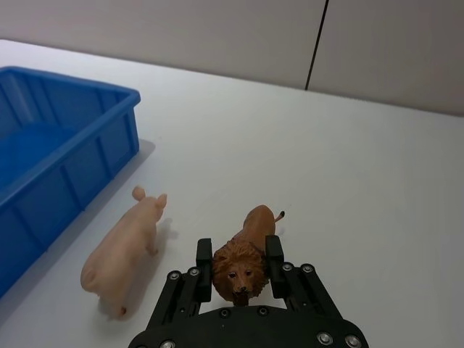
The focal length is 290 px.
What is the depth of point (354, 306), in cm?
21.7
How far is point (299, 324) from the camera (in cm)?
10.3
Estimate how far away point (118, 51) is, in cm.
55.3
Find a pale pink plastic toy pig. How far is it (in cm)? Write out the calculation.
Location: (127, 250)
Edges: (100, 297), (152, 197)
Size in the image = √((152 − 100)² + (297 − 197)²) = 113 px
Actual size ≈ 8.2 cm
Depth = focal length × actual size ÷ size in the image = 290 × 8.2 ÷ 113 = 21.0 cm
